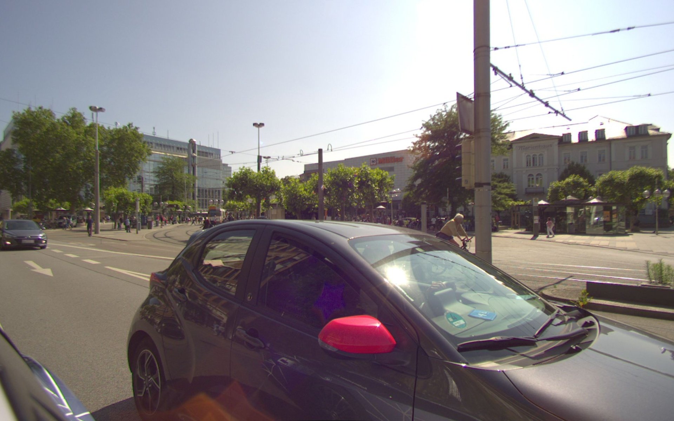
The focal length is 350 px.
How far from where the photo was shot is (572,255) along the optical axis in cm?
1415

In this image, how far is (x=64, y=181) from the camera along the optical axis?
4895 centimetres

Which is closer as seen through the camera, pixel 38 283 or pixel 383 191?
pixel 38 283

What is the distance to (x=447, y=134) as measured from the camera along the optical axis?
41549 mm

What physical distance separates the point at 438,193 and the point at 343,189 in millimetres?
22580

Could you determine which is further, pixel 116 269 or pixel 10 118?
pixel 10 118

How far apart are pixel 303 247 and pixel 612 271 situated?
44.0ft

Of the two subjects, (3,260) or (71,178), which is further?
(71,178)

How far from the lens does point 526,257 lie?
44.3 ft

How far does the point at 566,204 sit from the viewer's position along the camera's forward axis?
111ft

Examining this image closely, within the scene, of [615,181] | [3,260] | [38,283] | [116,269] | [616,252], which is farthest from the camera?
[615,181]

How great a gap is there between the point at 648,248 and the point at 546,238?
921 cm

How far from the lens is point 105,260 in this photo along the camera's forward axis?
40.9ft

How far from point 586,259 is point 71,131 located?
60093mm

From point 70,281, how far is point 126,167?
5914 cm

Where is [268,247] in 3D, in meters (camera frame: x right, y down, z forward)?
(-3.58, 2.07, 19.75)

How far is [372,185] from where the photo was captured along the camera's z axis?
24.2 meters

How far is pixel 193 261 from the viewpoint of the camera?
12380mm

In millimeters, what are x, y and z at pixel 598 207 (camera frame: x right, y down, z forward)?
(24032, -121, 31568)

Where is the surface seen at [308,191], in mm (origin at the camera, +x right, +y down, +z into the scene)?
(-1733, -1282, 26432)

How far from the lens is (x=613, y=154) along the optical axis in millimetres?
56678

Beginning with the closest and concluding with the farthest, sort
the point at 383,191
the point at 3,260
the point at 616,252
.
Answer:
the point at 3,260, the point at 616,252, the point at 383,191

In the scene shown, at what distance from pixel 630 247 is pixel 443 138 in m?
26.6
